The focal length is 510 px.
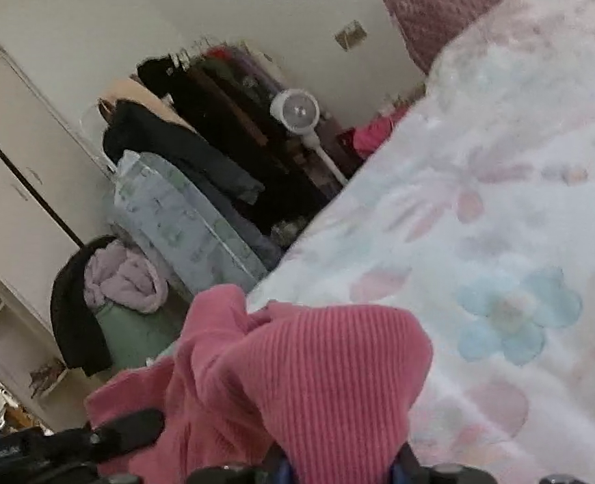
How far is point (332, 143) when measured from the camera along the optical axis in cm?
290.2

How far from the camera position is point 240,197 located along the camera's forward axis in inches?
92.77

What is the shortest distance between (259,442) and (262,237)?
222.9 centimetres

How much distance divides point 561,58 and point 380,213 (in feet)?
2.072

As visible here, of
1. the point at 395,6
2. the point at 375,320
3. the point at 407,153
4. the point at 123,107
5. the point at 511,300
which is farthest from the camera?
the point at 123,107

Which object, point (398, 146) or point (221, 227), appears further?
point (221, 227)

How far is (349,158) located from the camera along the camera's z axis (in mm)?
2876

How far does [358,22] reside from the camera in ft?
7.984

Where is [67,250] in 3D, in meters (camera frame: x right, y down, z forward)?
(-1.164, 0.011, 2.424)

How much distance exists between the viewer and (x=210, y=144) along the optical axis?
98.37 inches

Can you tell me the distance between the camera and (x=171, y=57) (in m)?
2.673

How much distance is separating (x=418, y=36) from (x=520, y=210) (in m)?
1.585

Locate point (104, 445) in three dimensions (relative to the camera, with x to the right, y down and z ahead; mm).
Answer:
(-97, 96, 227)

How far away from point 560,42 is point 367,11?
53.76 inches

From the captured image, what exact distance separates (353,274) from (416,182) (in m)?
0.318

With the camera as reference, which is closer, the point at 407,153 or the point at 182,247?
the point at 407,153

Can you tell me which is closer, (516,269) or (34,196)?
(516,269)

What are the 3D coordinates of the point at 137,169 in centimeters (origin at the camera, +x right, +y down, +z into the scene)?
(-69.4, -32.8, 214.8)

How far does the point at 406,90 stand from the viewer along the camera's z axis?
2.450 metres

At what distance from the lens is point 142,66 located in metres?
2.544

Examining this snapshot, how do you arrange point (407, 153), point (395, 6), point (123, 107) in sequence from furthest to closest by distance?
point (123, 107) > point (395, 6) > point (407, 153)

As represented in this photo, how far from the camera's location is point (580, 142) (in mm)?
690

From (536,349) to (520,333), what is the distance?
0.033 metres
